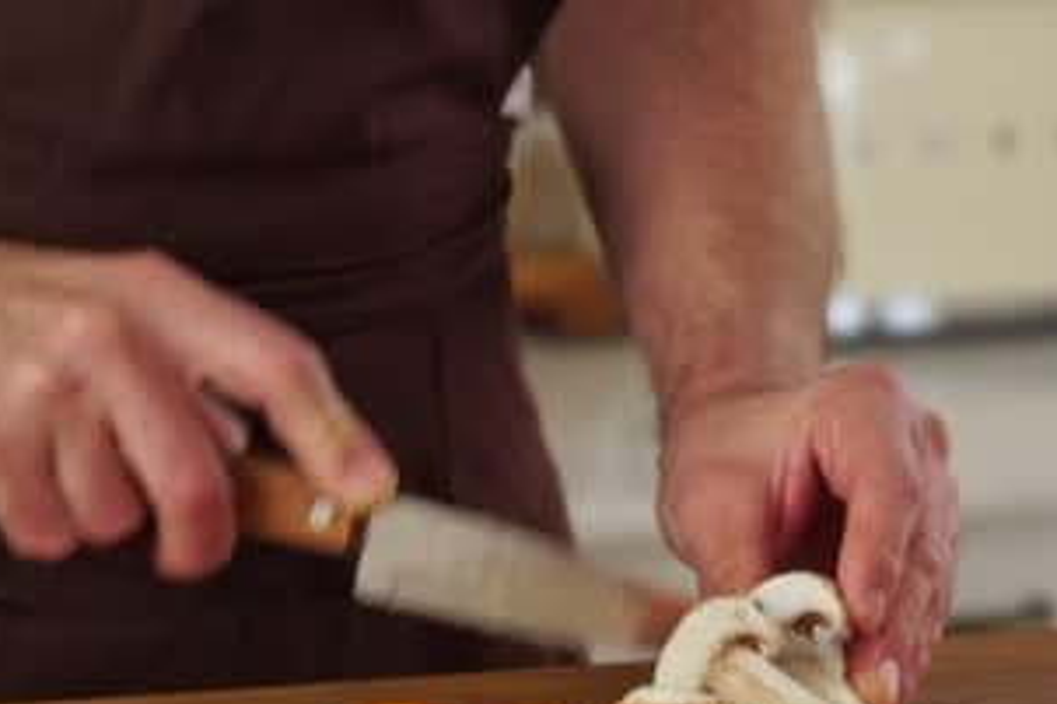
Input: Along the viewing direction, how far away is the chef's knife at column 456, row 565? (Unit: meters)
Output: About 1.603 meters.
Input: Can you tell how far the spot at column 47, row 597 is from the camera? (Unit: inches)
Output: I'd estimate 68.4 inches.
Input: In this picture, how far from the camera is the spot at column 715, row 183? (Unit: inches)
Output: Its depth is about 75.0 inches.
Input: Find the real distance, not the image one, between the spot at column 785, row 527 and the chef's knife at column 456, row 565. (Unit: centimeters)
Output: It comes to 15.4 centimeters.
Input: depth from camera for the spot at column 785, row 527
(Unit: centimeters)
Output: About 171.4 centimeters from the camera.
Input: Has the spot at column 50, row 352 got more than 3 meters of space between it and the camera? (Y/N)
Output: N.
